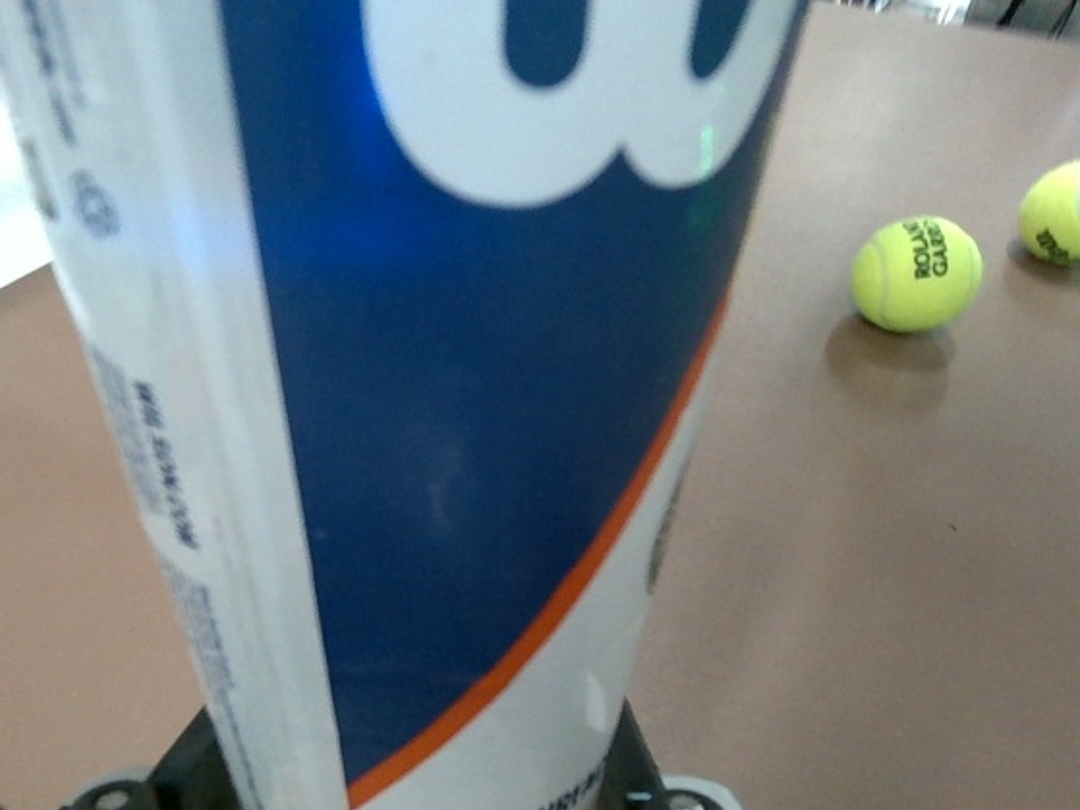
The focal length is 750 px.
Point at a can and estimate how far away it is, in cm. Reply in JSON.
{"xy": [395, 256], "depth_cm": 5.0}
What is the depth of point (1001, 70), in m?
0.786
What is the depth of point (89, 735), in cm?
27.8
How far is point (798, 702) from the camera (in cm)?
29.5
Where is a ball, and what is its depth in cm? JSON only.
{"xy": [918, 265], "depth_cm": 42.8}
